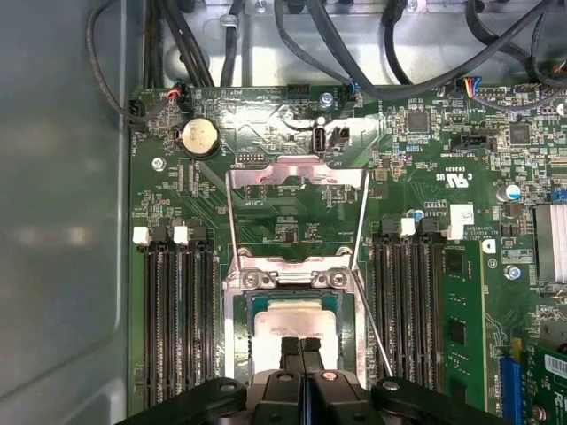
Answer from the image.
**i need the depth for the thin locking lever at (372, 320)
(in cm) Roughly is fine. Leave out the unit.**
19

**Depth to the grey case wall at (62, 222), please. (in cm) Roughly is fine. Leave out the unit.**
14

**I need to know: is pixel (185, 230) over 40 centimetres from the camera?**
No.

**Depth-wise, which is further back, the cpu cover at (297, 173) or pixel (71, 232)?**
cpu cover at (297, 173)

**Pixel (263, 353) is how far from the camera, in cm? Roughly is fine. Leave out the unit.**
18

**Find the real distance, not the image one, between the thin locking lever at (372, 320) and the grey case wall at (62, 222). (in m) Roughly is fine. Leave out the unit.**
0.15

